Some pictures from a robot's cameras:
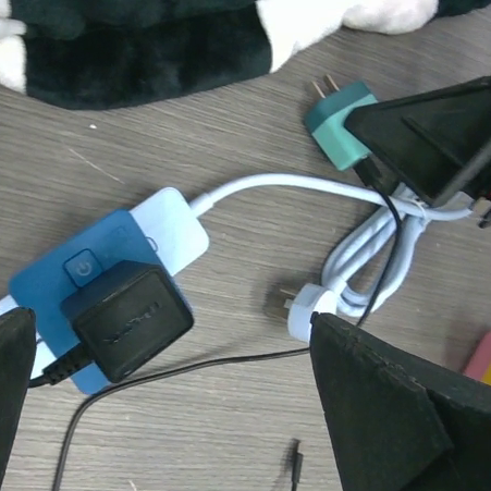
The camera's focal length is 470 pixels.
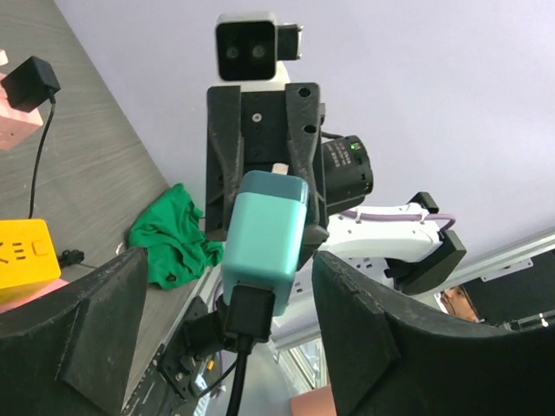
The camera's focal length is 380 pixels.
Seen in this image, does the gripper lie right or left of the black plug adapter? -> Right.
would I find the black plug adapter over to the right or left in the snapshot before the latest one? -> Left.
